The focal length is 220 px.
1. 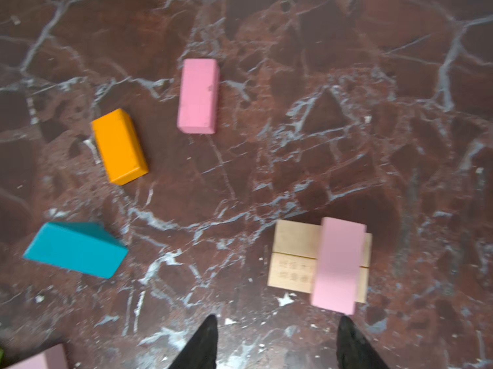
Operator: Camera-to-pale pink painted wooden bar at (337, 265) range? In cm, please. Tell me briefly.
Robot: Estimated at 16.1 centimetres.
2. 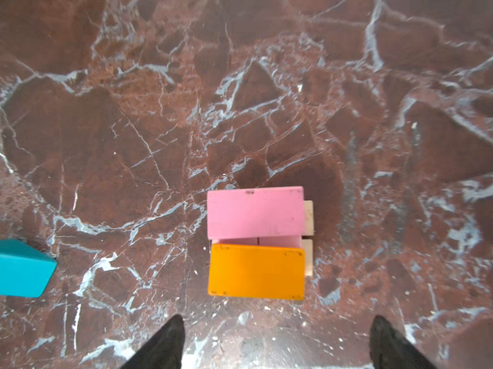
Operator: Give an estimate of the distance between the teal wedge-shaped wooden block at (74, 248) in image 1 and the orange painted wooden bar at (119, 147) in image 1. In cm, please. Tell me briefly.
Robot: I'd say 8.5 centimetres.
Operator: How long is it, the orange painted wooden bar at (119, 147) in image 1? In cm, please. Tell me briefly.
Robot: It's about 6.0 centimetres long.
